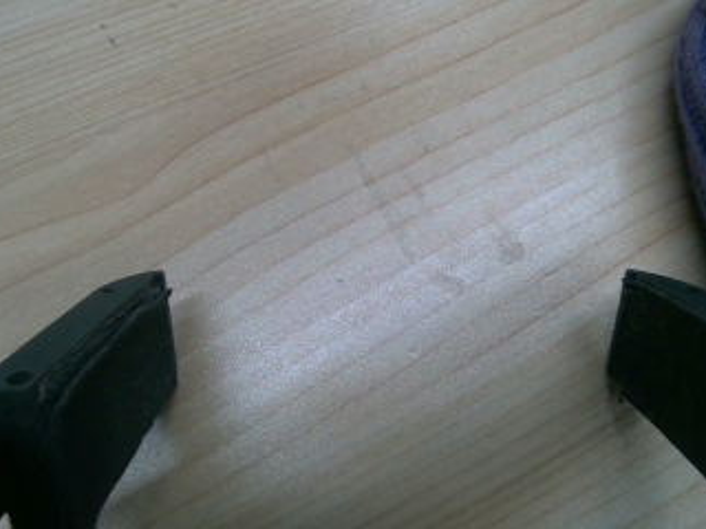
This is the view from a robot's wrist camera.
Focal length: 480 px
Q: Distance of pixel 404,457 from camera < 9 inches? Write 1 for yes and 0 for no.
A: 1
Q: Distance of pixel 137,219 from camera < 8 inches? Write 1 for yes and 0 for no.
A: 1
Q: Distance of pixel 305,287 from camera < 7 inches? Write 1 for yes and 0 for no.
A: 1
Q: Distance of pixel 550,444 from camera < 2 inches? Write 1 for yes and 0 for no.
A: 0
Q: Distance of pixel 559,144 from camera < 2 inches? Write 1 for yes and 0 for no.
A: 0
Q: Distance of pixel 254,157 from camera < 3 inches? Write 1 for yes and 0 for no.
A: 0
